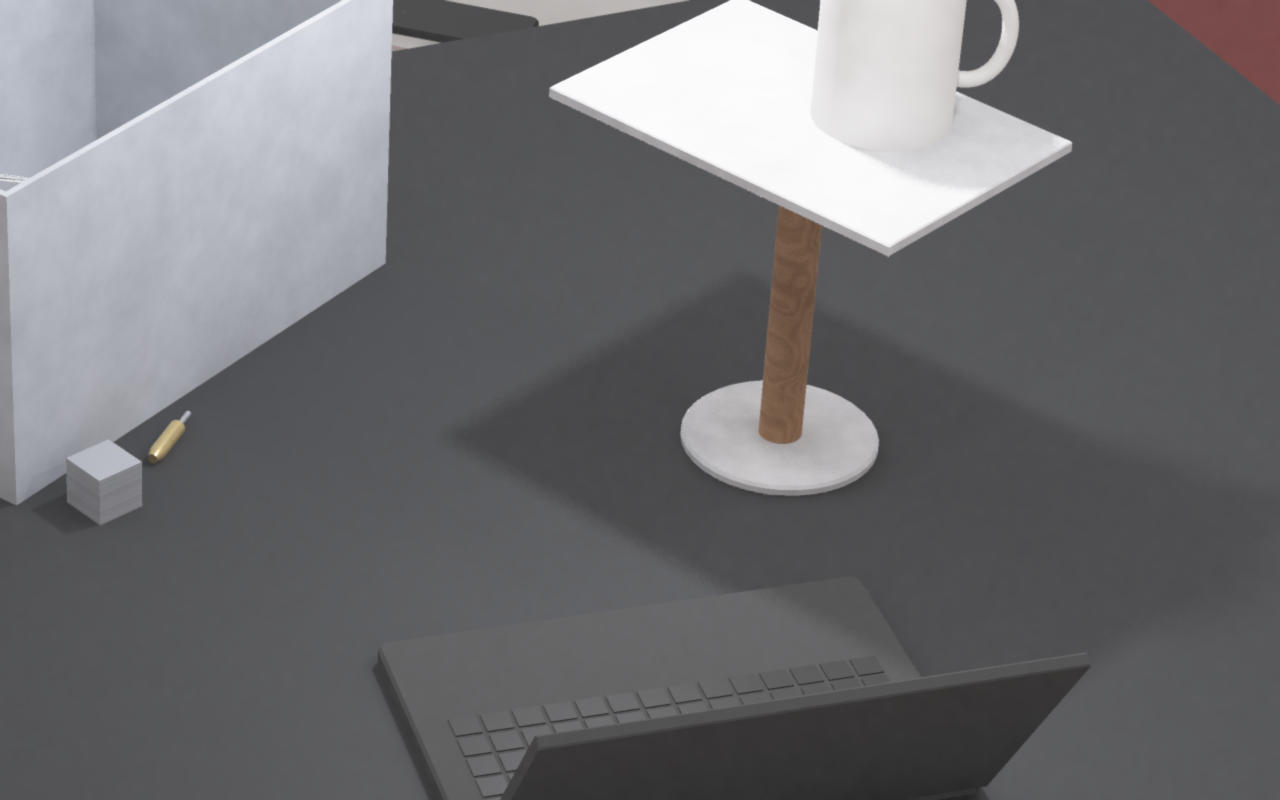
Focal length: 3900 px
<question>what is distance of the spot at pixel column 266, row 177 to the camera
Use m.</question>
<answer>Roughly 2.53 m from the viewpoint.</answer>
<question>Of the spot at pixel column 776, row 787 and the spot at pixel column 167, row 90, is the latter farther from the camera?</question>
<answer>Yep</answer>
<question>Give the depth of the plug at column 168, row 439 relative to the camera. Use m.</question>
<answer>The plug at column 168, row 439 sits about 2.47 m away.</answer>
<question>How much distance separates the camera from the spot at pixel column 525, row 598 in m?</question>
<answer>Roughly 2.36 m.</answer>
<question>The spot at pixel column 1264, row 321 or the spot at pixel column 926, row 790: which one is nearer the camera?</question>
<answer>The spot at pixel column 926, row 790 is nearer.</answer>
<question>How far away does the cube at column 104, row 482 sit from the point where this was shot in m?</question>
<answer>The cube at column 104, row 482 sits about 2.39 m away.</answer>
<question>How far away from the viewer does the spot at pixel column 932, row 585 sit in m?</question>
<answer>It's roughly 2.40 m from the lens.</answer>
